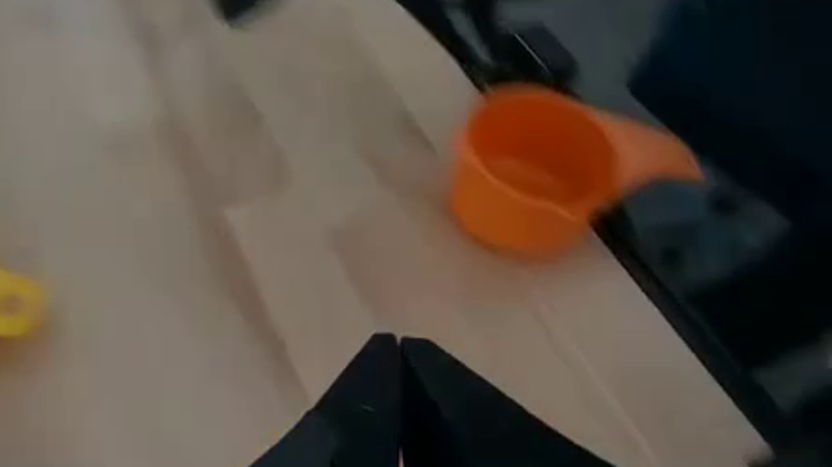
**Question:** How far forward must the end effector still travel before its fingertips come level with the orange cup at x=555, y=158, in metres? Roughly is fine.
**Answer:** 0.26 m.

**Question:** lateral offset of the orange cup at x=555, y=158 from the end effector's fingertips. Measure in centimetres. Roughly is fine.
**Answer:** Right: 11 cm.

